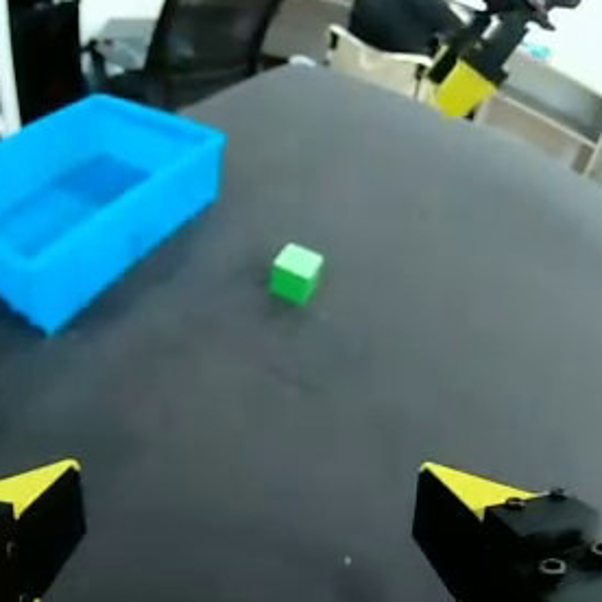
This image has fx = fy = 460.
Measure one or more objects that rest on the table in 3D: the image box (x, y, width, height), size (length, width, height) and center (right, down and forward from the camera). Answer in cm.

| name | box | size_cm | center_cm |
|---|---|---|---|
| green cube | [270, 244, 53, 61] | [3.4, 3.1, 2.9] | [-0.3, -1.8, 36.1] |

